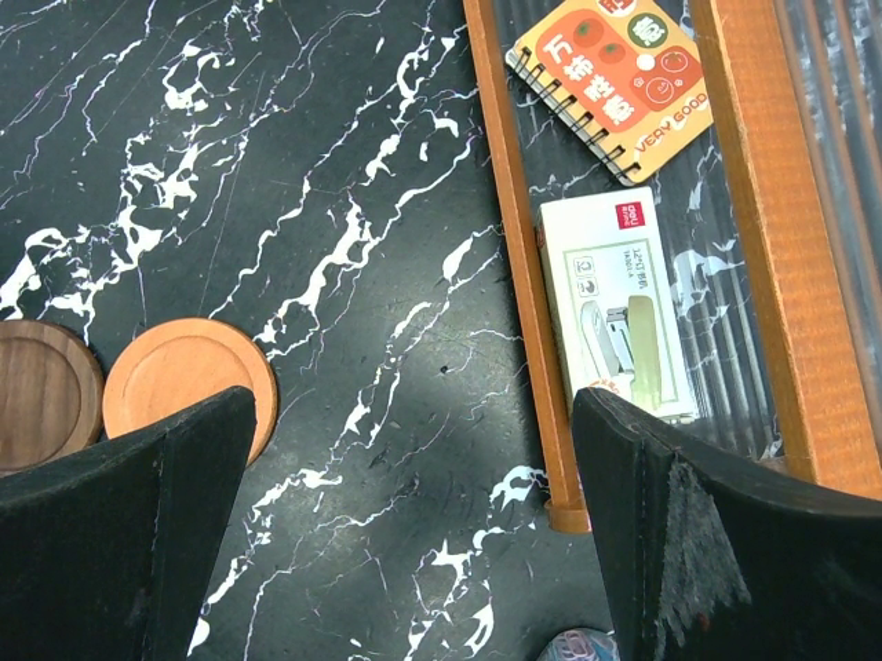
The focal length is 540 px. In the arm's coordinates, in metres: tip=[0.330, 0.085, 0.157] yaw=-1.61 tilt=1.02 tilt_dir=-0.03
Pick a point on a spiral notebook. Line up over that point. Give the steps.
Spiral notebook: at (613, 68)
Spot straight below the gripper: (422, 405)
Offset right in the image ≈ 0.103 m
Offset up in the image ≈ 0.180 m
Image right, in the arm's axes = (cos(yaw), sin(yaw)) = (cos(-1.61), sin(-1.61)) = (-0.039, -0.999)
Image up, in the arm's axes = (-sin(yaw), cos(yaw)) = (0.999, -0.039)
Move = offset right × image right + offset up × image up = 0.103 × (-0.039, -0.999) + 0.180 × (0.999, -0.039) = (0.176, -0.110) m
New position = tip + move = (0.330, 0.085) + (0.176, -0.110) = (0.506, -0.025) m
Distance to move = √(0.176² + (-0.110)²) = 0.208 m
Lined up before moving (within 0.02 m)? 0.208 ≥ 0.02, so no
